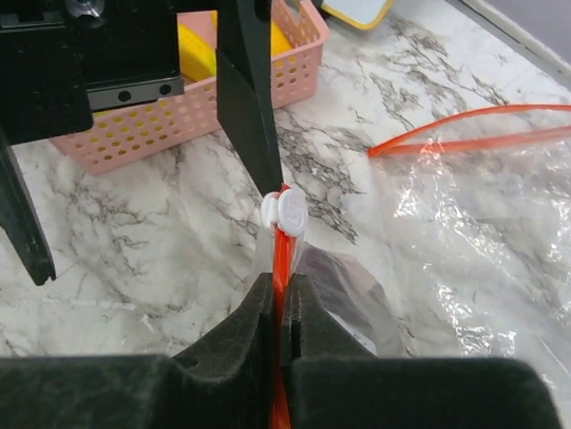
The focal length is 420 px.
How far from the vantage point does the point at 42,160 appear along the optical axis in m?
0.467

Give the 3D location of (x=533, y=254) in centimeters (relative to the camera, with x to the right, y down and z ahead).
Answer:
(24.2, 3.9, 39.2)

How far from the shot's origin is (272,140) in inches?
6.90

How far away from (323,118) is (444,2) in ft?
0.832

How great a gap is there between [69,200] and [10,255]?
7.6 cm

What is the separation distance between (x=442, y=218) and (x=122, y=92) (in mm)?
322

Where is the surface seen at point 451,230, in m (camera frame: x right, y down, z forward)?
(0.165, 0.016, 0.406)

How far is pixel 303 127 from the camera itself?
1.539ft

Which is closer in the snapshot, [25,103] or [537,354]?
[25,103]

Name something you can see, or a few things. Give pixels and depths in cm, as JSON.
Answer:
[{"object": "white slider", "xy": [285, 211], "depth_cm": 13.4}]

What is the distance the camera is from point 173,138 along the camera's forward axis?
452 millimetres

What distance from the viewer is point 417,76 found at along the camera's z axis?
0.494 m

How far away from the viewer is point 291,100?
1.565ft

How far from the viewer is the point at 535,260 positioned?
38.9 centimetres

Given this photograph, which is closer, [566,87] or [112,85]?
[112,85]

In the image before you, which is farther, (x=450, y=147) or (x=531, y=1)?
(x=531, y=1)

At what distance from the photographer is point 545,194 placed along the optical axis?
1.371 feet

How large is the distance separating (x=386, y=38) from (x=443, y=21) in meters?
0.082
